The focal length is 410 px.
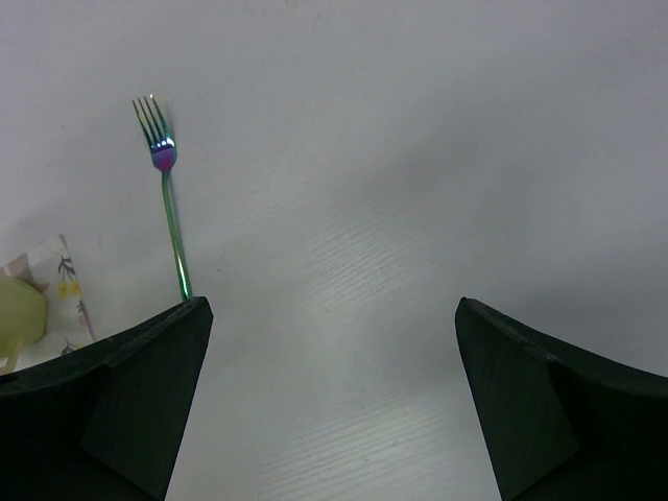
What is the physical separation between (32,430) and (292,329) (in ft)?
0.79

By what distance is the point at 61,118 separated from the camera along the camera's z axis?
0.38 meters

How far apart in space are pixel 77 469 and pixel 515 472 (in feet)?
0.31

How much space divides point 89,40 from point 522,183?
0.40 metres

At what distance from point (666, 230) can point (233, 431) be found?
0.32 metres

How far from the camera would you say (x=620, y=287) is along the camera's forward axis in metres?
0.25

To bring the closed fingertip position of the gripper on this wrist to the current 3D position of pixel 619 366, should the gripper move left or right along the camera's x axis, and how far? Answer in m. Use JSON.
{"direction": "right", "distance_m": 0.058}

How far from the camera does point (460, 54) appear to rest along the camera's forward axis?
290 millimetres

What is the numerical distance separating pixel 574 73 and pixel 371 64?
0.14m

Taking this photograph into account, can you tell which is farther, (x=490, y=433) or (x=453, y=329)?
(x=453, y=329)

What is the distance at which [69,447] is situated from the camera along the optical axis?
0.237 feet

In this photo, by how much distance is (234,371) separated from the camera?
1.019 feet

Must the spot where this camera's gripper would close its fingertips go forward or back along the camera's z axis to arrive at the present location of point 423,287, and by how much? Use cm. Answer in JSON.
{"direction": "forward", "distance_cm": 13.3}

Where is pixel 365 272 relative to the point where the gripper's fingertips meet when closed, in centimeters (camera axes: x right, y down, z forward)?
(2.5, -0.4, 14.3)

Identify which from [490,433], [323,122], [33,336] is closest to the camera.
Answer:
[490,433]

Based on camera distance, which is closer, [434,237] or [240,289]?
[434,237]

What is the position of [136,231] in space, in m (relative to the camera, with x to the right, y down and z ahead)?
(-0.164, -0.015, 0.345)

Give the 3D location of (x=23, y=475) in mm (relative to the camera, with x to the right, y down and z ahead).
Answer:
(-49, 36, 65)

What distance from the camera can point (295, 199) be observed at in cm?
31.1

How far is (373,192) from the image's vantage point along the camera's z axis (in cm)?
29.7

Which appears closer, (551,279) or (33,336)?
(551,279)

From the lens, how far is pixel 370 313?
289mm

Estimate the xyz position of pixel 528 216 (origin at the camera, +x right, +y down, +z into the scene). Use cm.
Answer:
(13.0, -2.1, 26.9)

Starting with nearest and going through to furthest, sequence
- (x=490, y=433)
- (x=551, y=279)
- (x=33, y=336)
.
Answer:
(x=490, y=433) < (x=551, y=279) < (x=33, y=336)

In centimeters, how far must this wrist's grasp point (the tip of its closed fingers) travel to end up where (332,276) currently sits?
14.9

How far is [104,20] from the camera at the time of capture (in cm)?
37.7
